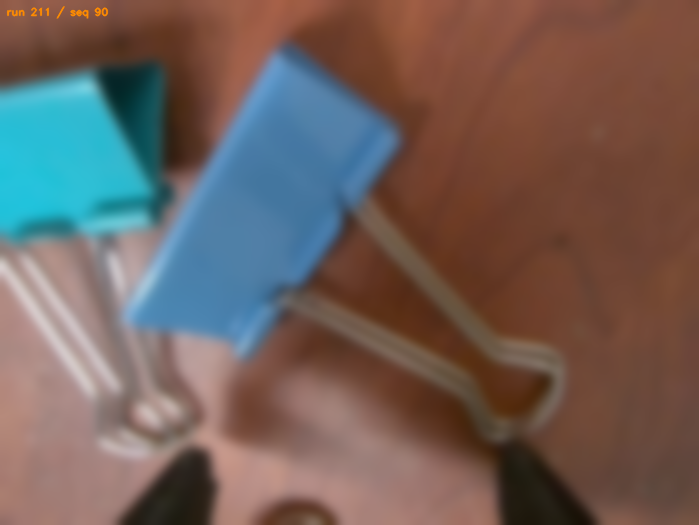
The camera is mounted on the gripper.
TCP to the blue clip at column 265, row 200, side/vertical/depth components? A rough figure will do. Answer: 1 inch to the left, 2 inches up and 0 inches forward.
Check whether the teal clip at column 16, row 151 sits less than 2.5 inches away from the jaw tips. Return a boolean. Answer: False
